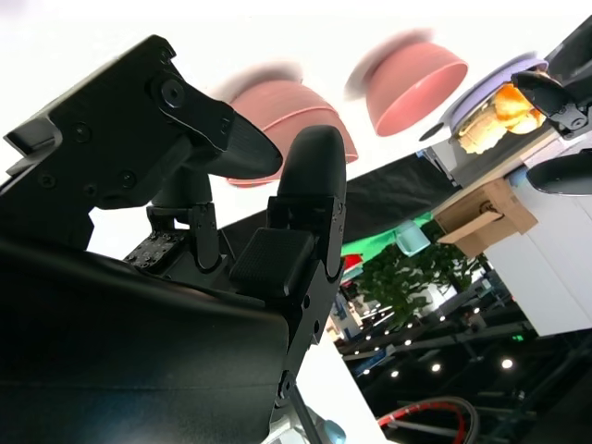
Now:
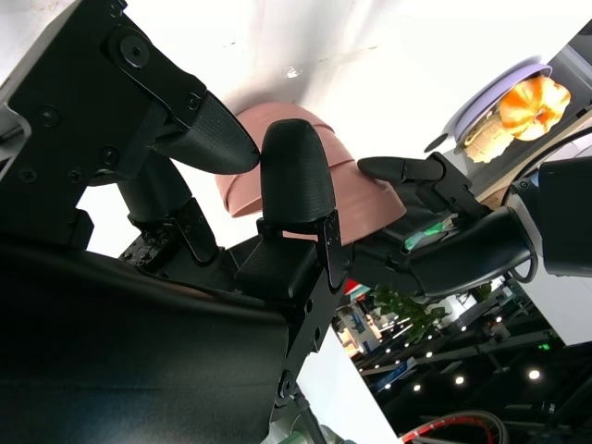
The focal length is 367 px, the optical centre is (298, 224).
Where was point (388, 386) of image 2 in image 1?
[366, 371]
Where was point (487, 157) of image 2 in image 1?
[480, 148]
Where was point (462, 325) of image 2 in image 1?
[441, 315]
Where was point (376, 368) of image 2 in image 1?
[355, 354]
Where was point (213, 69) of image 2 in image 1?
[227, 42]
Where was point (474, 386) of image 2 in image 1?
[449, 373]
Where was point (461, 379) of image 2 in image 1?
[437, 367]
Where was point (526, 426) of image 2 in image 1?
[496, 412]
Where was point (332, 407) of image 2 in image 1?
[313, 389]
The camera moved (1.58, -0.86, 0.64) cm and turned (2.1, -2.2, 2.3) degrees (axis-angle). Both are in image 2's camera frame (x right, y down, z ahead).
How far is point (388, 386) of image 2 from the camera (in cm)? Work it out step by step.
In image 1: (366, 371)
Lens distortion: small
Without the rotation = (366, 371) rotated by (-2.1, 2.2, -2.3) degrees = (388, 385)
Disparity in y = 385 − 386 = -1 px, too small to triangulate
Depth by eye ≈ 530.2 cm
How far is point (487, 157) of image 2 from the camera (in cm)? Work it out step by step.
In image 1: (480, 148)
Lens distortion: small
Without the rotation = (480, 148) rotated by (-2.1, 2.2, -2.3) degrees = (493, 153)
Disparity in x = 493 − 487 = 6 px, too small to triangulate
Depth by eye ≈ 70.1 cm
